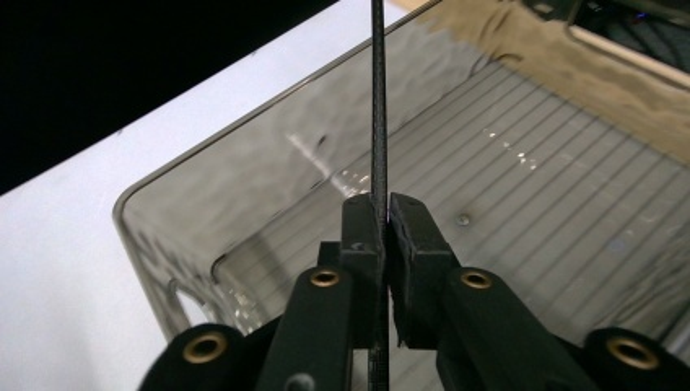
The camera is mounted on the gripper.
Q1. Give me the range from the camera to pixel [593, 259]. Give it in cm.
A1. 17.5 cm

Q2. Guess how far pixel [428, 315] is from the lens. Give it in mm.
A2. 75 mm

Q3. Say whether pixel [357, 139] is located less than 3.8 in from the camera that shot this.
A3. no

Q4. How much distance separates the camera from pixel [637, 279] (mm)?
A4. 168 mm

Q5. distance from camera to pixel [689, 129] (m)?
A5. 0.194 m

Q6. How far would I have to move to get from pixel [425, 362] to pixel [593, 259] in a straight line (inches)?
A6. 3.9 in

